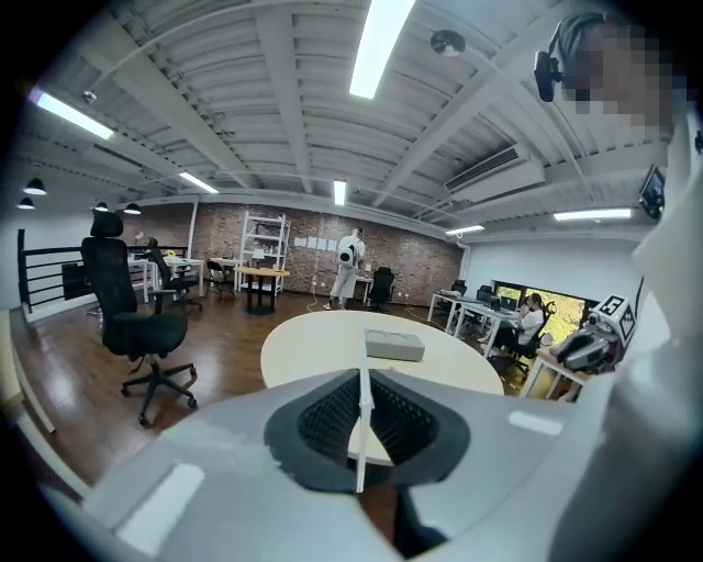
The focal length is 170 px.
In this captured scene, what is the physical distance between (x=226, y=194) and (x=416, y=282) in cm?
595.7

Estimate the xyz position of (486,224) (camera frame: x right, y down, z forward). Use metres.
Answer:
(3.417, -1.628, 3.577)

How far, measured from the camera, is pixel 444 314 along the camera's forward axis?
423.6cm

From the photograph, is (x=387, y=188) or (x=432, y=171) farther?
(x=387, y=188)

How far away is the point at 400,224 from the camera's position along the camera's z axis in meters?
4.24

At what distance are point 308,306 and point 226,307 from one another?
153.5 cm

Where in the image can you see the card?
(361, 415)

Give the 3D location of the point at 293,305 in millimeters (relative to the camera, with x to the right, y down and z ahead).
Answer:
(-1263, 400, 3239)

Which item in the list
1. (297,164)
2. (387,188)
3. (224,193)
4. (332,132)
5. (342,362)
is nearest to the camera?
(342,362)

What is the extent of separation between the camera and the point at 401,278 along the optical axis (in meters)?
4.64

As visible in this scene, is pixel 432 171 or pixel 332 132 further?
pixel 432 171

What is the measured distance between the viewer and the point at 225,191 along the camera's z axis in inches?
128.72

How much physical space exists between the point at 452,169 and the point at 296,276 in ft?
13.31

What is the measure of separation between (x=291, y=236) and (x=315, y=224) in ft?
2.29

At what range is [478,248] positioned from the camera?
4206mm

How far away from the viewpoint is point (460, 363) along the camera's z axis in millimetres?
574

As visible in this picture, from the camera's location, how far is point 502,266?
3.43 m

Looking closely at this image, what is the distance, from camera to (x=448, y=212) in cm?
321.6
